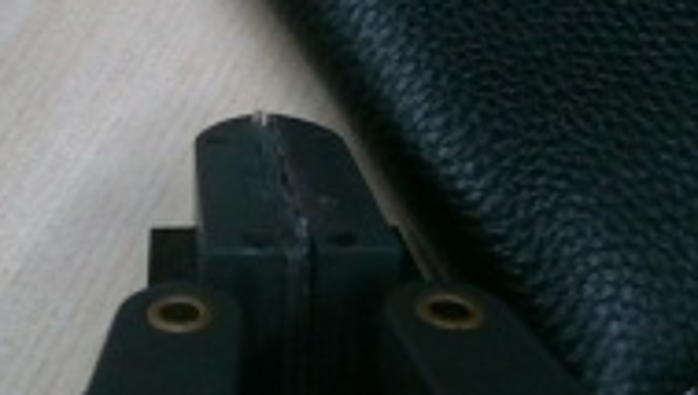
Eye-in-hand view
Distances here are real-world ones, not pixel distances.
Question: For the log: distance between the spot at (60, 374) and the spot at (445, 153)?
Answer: 2.4 inches or so.

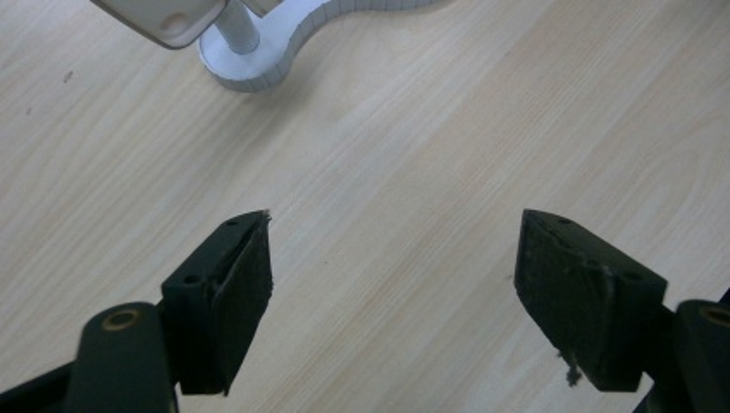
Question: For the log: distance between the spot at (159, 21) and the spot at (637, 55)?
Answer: 11.0 inches or so.

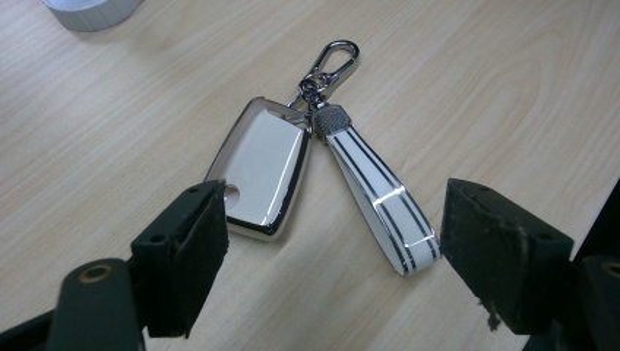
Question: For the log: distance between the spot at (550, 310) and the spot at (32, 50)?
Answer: 11.6 inches or so.

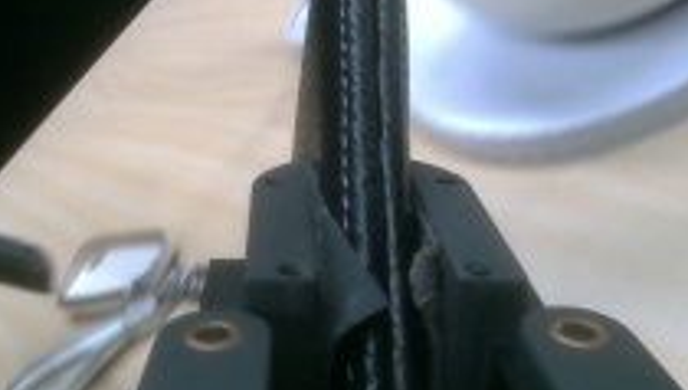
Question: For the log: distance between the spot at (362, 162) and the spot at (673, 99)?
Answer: 7.1 inches or so.

